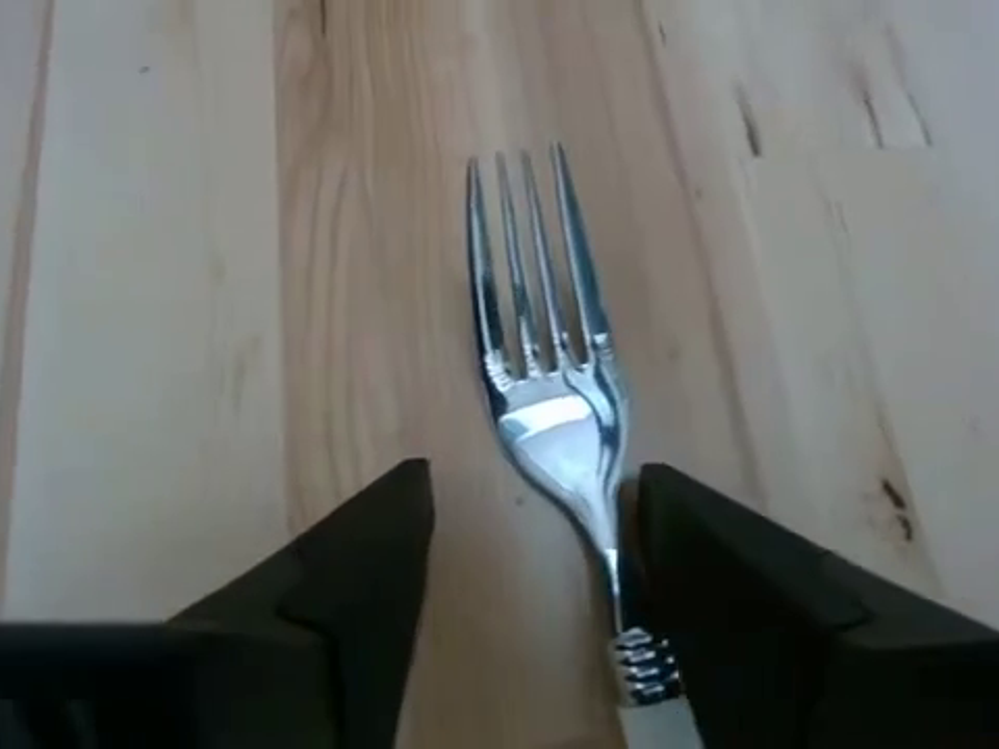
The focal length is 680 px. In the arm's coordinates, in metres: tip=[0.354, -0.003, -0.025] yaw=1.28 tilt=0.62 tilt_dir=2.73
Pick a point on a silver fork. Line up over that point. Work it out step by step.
Silver fork: at (556, 427)
Spot straight below the gripper: (536, 491)
Offset right in the picture ≈ 0.002 m
Offset up in the picture ≈ 0.009 m
Picture right, in the arm's axes = (cos(yaw), sin(yaw)) = (cos(1.28), sin(1.28)) = (0.287, 0.958)
Picture up, in the arm's axes = (-sin(yaw), cos(yaw)) = (-0.958, 0.287)
Move = offset right × picture right + offset up × picture up = 0.002 × (0.287, 0.958) + 0.009 × (-0.958, 0.287) = (-0.008, 0.004) m
Goal = tip + move = (0.354, -0.003) + (-0.008, 0.004) = (0.346, 0.001) m
Length of the move = √((-0.008)² + 0.004²) = 0.009 m
Lined up already (within 0.02 m)? 0.009 < 0.02, so yes
